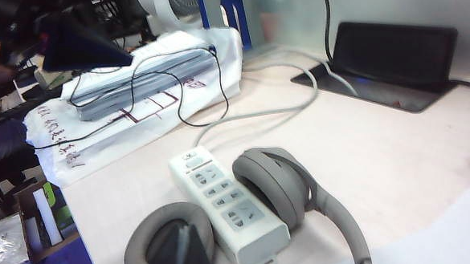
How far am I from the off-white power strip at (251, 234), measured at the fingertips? approximately 10.3 inches
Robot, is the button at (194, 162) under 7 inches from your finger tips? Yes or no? no
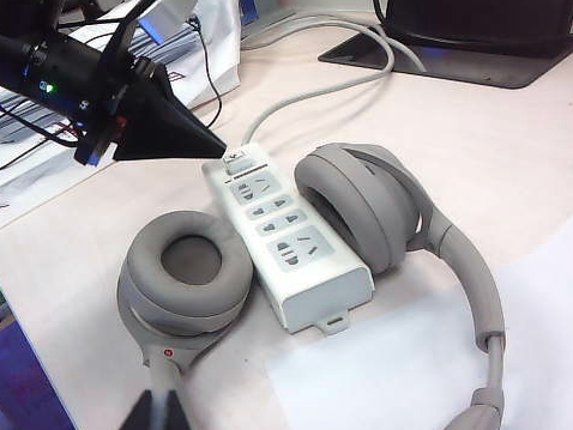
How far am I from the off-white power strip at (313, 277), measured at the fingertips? approximately 8.9 inches
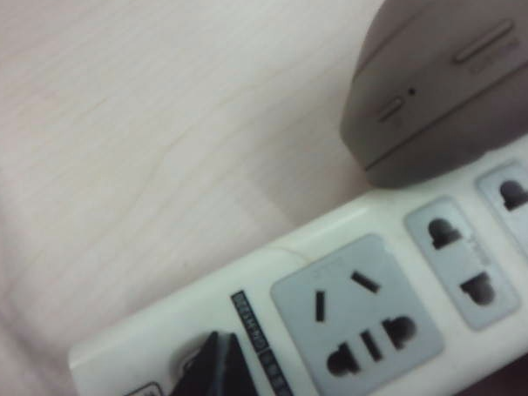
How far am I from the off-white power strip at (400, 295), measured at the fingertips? approximately 1.7 inches
